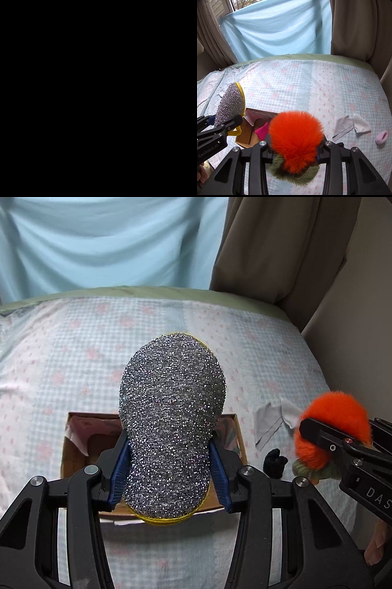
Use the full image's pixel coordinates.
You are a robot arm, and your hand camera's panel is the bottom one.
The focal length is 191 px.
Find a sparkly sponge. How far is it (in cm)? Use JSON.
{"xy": [173, 419], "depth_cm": 9.6}
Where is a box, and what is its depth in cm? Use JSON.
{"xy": [74, 460], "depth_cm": 29.2}
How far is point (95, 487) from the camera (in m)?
0.069
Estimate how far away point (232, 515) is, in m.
0.318
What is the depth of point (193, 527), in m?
0.302
